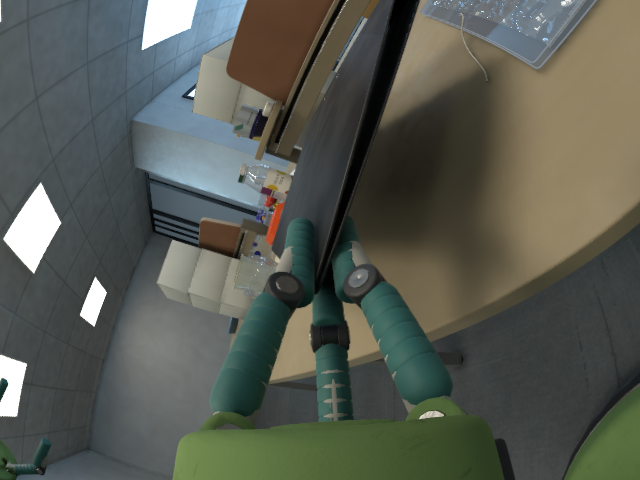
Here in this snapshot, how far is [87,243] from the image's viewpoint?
2.266m

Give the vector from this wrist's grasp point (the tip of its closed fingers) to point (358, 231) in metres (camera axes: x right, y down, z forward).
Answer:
(0.047, -0.015, 0.198)

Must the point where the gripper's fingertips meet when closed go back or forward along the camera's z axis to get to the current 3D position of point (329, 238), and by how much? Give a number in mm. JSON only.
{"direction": "back", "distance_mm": 25}

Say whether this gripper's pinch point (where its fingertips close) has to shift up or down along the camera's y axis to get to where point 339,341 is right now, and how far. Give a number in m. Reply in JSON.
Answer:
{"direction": "down", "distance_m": 0.038}

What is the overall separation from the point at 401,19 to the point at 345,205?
0.162 meters

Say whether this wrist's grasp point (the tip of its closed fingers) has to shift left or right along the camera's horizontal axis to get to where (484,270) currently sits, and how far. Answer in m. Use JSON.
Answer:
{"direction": "right", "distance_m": 0.098}

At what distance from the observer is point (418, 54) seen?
29.2 centimetres

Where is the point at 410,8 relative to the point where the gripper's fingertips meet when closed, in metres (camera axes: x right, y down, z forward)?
(0.063, -0.168, -0.001)

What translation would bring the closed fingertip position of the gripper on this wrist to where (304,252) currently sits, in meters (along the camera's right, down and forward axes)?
(-0.008, 0.001, -0.021)

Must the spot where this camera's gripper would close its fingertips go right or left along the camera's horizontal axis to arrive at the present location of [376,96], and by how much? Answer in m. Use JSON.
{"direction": "right", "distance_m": 0.030}

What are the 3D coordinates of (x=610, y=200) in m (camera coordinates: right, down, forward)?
(0.133, -0.018, 0.067)

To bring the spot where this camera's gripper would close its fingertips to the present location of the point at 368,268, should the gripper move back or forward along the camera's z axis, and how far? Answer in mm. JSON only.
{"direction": "back", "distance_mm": 41}

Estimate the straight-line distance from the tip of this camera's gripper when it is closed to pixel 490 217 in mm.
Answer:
109

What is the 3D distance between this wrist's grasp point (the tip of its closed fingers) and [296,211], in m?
0.106

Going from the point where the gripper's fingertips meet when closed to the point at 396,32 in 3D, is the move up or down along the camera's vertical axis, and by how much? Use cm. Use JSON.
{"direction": "up", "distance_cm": 15.2}

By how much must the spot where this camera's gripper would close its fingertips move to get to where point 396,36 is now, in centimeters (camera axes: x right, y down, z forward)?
(5.1, -14.2, 0.8)

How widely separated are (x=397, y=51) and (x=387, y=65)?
0.012 m

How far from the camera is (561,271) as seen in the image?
0.317ft

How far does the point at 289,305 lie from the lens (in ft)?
0.283
